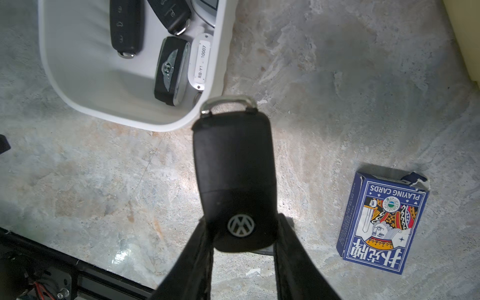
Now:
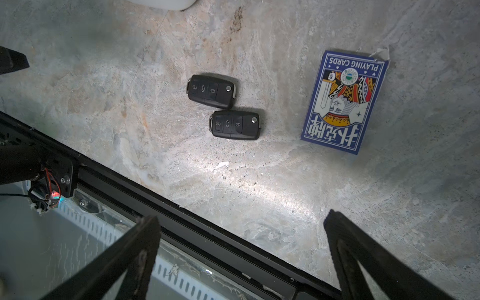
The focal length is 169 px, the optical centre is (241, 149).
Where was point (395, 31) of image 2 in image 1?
[429, 149]
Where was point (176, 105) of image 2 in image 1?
[195, 211]
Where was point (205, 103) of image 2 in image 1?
hidden
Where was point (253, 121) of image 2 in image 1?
hidden
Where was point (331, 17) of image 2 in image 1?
[364, 130]
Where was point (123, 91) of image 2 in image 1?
[128, 195]
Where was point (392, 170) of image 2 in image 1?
[427, 280]
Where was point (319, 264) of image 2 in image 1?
out of view
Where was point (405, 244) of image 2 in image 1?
out of view
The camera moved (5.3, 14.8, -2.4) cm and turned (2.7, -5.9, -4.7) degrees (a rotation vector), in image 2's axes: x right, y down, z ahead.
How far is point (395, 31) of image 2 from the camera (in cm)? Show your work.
Match in image 1: (429, 149)
Lens distortion: small, but non-square pixels can throw off triangulation
Depth ~ 18.7 cm
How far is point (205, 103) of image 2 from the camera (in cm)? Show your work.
Match in image 1: hidden, so can't triangulate
Depth ~ 22.9 cm
